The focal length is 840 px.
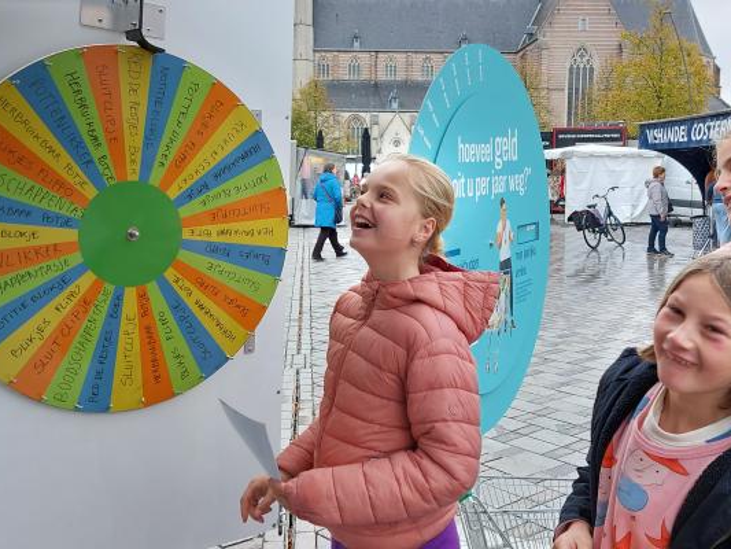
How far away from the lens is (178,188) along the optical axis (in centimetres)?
249

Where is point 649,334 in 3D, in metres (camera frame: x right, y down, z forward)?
(2.86, 0.60, 8.53)

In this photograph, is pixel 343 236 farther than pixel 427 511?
Yes

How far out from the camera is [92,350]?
7.86 feet

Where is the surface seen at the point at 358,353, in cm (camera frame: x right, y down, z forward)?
(-2, 18, 194)

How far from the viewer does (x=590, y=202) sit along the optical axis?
79.8ft

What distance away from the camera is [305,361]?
6960mm

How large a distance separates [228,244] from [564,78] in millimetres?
73784

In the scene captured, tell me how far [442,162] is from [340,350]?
95cm

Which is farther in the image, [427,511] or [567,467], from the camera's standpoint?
[567,467]

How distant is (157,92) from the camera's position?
7.93ft

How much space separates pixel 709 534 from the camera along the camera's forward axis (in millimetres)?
1385

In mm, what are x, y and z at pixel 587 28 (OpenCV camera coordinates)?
(19022, -21096, 72408)

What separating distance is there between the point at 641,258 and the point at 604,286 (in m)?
4.31

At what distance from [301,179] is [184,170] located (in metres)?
19.8

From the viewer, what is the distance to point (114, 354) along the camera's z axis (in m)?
2.44

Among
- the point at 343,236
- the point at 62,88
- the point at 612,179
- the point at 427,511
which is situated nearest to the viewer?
the point at 427,511

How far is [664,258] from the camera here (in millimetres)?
16199

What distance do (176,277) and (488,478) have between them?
128cm

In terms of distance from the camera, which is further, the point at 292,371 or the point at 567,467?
the point at 292,371

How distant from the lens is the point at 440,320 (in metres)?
1.90

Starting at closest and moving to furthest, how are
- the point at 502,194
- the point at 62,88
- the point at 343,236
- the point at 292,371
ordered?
the point at 62,88 < the point at 502,194 < the point at 292,371 < the point at 343,236

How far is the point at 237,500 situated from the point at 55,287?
1016 millimetres
